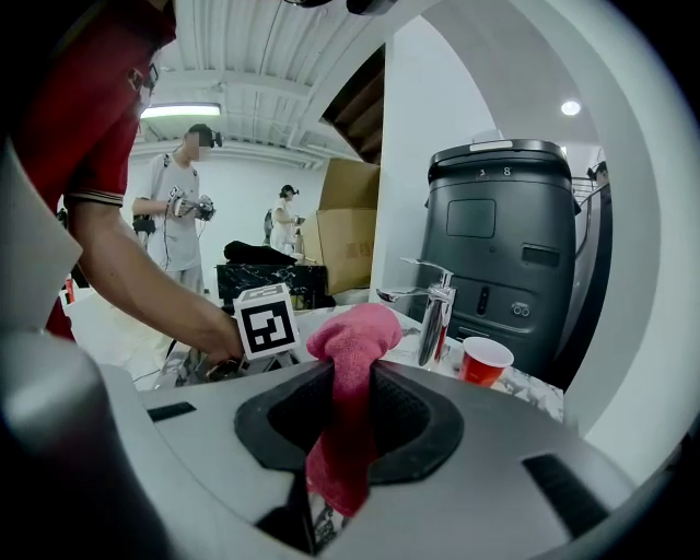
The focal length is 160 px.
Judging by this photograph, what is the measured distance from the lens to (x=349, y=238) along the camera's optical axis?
2.944 feet

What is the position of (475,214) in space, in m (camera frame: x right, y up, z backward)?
(0.382, 0.196, -0.431)

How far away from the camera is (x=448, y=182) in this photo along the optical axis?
19.30 inches

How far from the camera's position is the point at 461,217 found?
46.8 cm

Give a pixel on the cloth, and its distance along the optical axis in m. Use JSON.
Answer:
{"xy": [353, 372], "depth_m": 0.091}

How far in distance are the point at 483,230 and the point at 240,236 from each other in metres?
3.329

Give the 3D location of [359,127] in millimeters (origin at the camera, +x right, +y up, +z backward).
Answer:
(81, 1985, -1740)

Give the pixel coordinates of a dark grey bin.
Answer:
(512, 245)

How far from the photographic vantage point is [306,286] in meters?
0.821

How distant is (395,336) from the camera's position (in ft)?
0.369

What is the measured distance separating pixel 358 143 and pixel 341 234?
2.077m

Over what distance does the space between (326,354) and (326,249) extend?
2.585ft

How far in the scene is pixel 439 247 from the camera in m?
0.542

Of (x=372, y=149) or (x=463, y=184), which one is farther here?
(x=372, y=149)

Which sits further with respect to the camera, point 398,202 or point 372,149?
point 372,149

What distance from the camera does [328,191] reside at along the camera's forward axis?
741 mm

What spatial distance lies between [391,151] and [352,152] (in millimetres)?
2367

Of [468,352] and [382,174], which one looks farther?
[382,174]

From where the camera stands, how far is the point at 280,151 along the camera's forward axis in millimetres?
2355
